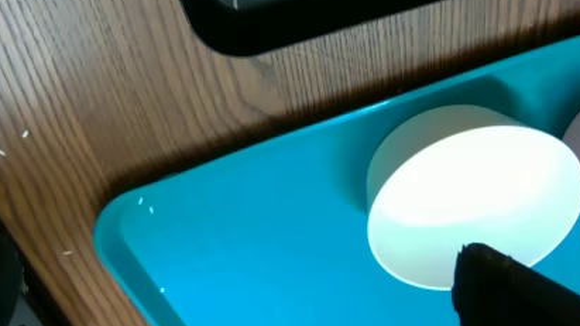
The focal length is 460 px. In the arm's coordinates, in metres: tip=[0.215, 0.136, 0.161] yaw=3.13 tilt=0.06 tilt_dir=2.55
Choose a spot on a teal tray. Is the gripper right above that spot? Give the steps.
Teal tray: at (232, 246)
Where the gripper would land: (222, 19)
Gap right in the picture ≈ 0.006 m
Gap up in the picture ≈ -0.173 m
Picture right, in the arm's axes = (cos(yaw), sin(yaw)) = (cos(3.13), sin(3.13)) = (-1.000, 0.012)
Picture up, in the arm's axes = (-sin(yaw), cos(yaw)) = (-0.012, -1.000)
Move = gap right * picture right + gap up * picture up = 0.006 * (-1.000, 0.012) + (-0.173) * (-0.012, -1.000) = (-0.004, 0.173) m
New position = tip + move = (0.215, 0.136) + (-0.004, 0.173) = (0.211, 0.309) m
Length of the move = sqrt((-0.004)^2 + 0.173^2) = 0.173 m
Lined up (within 0.02 m)? 0.173 >= 0.02, so no
